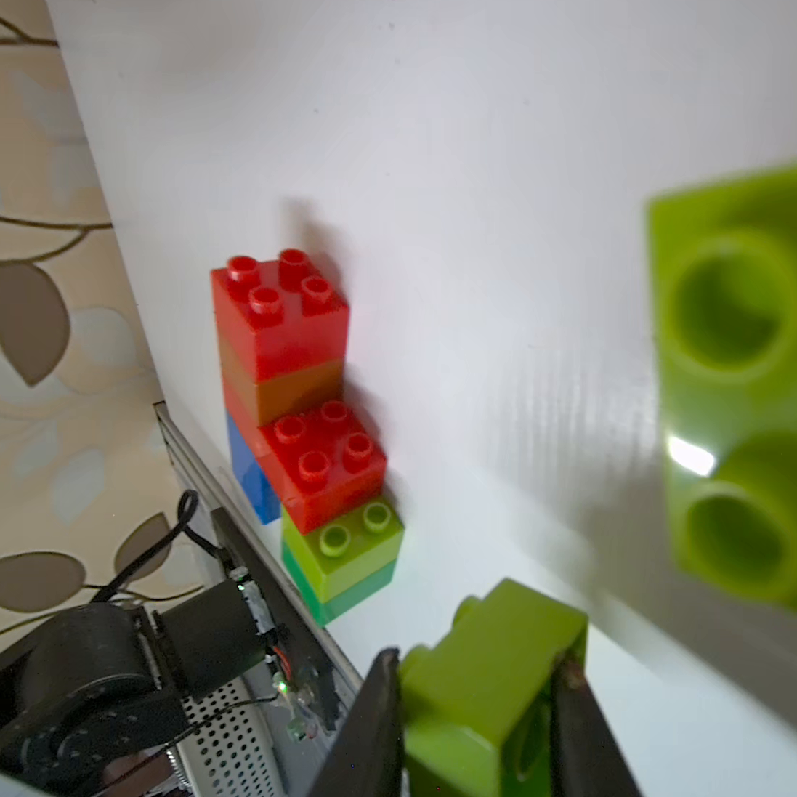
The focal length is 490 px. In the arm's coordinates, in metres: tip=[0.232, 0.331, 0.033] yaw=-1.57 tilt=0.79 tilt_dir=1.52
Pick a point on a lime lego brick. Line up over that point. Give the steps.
Lime lego brick: at (483, 704)
Where the gripper would land: (475, 686)
Offset right in the image ~ 0.007 m
Offset up in the image ~ 0.008 m (measured in the arm's xy plane; from this camera angle, the point appears below the landing spot)
Image right, in the arm's axes = (cos(yaw), sin(yaw)) = (cos(-1.57), sin(-1.57)) = (0.001, -1.000)
Image up, in the arm's axes = (-sin(yaw), cos(yaw)) = (1.000, 0.001)
Move = offset right * image right + offset up * image up = 0.007 * (0.001, -1.000) + 0.008 * (1.000, 0.001) = (0.008, -0.007) m
Target = tip + move = (0.232, 0.331) + (0.008, -0.007) = (0.240, 0.324) m
Distance to move = sqrt(0.008**2 + (-0.007)**2) = 0.011 m
Lined up before the move (within 0.02 m)? 0.011 < 0.02, so yes
